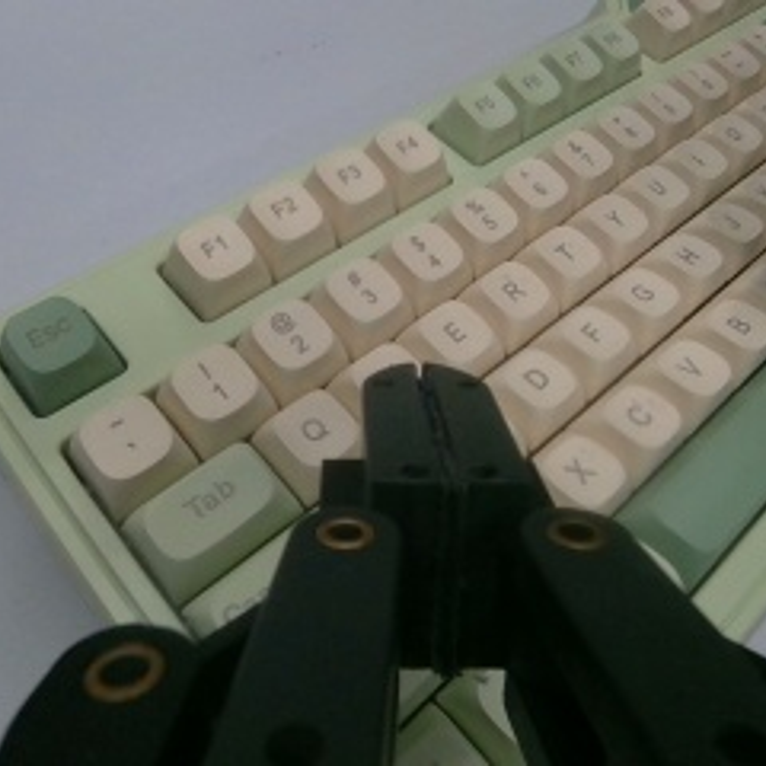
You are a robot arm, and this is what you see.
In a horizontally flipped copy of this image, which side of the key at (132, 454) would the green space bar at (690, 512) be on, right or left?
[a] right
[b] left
b
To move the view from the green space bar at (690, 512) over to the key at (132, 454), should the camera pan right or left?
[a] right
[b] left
b
